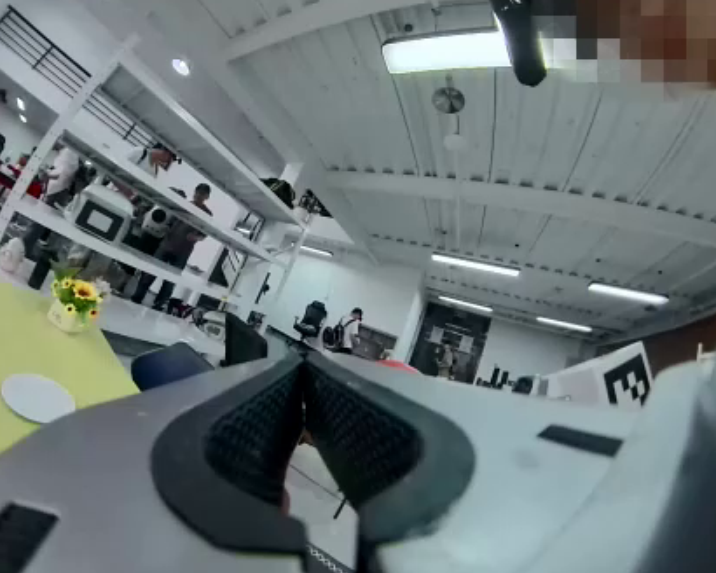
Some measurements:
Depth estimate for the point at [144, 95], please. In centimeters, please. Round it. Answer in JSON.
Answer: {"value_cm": 89}
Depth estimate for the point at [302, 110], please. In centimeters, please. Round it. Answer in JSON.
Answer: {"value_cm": 221}
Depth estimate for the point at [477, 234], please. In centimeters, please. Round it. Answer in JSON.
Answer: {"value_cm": 366}
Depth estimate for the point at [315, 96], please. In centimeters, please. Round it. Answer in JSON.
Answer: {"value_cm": 199}
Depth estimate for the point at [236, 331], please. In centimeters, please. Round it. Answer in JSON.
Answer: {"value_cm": 137}
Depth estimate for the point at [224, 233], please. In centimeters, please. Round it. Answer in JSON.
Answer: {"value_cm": 159}
